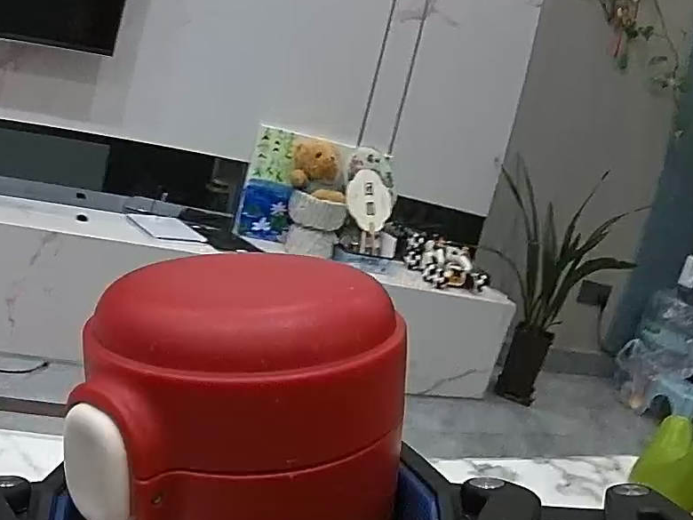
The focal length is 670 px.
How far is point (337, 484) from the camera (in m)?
0.10
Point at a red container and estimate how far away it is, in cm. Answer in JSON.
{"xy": [244, 383], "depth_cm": 9.6}
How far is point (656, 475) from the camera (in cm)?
53.1
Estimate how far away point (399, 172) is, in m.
1.87
